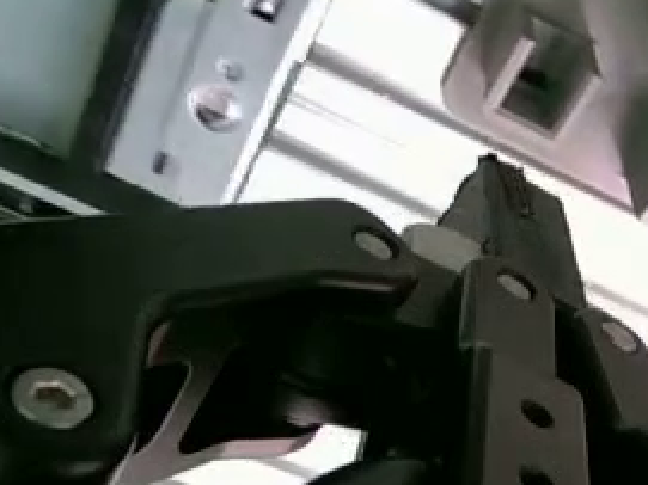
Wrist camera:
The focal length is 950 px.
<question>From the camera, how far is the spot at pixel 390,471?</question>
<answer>87 millimetres.</answer>
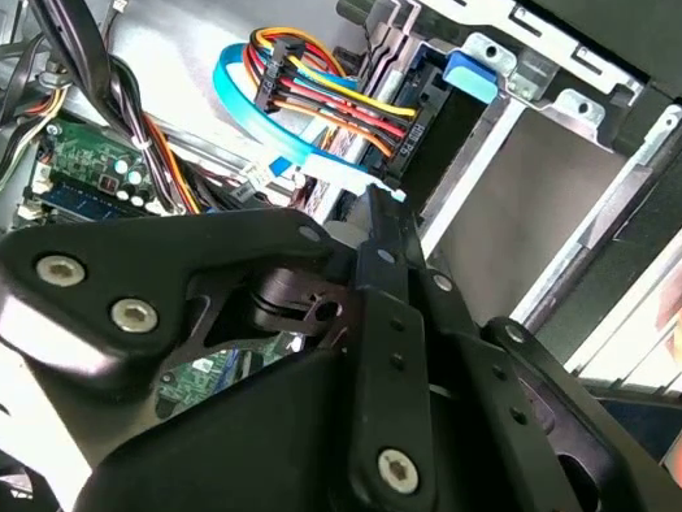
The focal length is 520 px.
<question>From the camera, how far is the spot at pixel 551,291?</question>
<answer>180 millimetres.</answer>
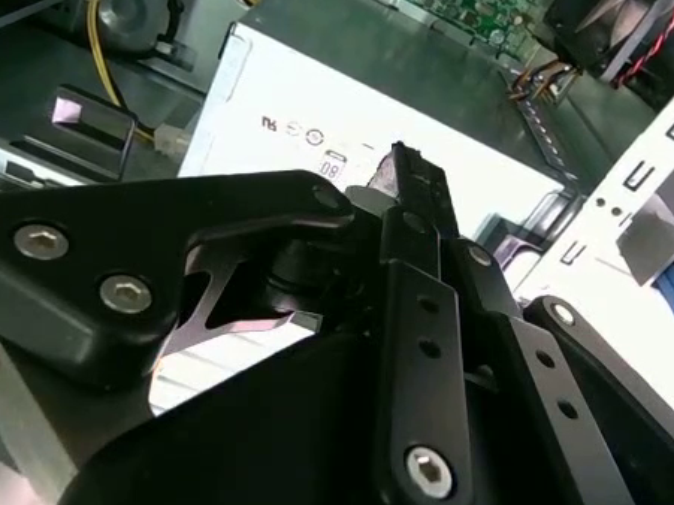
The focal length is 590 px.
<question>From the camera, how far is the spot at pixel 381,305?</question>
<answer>89 millimetres.</answer>
